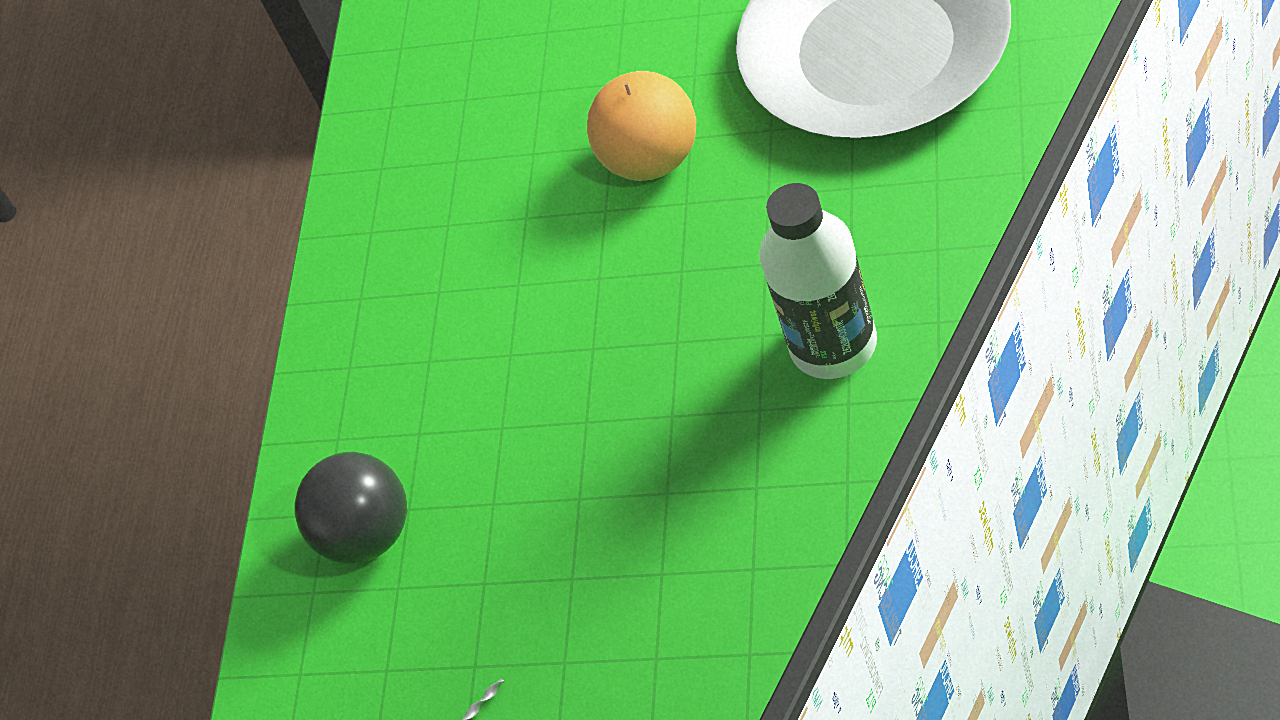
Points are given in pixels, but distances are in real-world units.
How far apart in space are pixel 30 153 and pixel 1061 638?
213.4cm

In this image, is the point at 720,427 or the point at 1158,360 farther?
the point at 720,427

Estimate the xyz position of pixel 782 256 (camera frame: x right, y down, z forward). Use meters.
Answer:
(0.080, -0.058, 1.255)

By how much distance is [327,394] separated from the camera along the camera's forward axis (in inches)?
55.90

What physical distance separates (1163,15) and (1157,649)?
1.559 feet

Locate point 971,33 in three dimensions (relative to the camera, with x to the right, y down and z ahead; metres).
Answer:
(0.216, -0.212, 1.448)

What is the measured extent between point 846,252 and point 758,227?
15.8cm

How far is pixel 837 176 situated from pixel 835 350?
15.6 centimetres

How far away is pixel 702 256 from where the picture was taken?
1411mm

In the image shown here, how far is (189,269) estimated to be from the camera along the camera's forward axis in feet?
8.665

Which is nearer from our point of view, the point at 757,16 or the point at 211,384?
the point at 757,16

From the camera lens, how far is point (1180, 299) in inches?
37.62

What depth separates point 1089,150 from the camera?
77.4 centimetres

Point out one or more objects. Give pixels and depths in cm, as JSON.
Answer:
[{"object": "bottle", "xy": [816, 285], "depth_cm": 125.9}]

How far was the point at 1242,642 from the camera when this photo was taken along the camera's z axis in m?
1.175

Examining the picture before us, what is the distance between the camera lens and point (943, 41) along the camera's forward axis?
1457mm

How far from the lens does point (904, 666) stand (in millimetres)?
751

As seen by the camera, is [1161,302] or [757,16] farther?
[757,16]
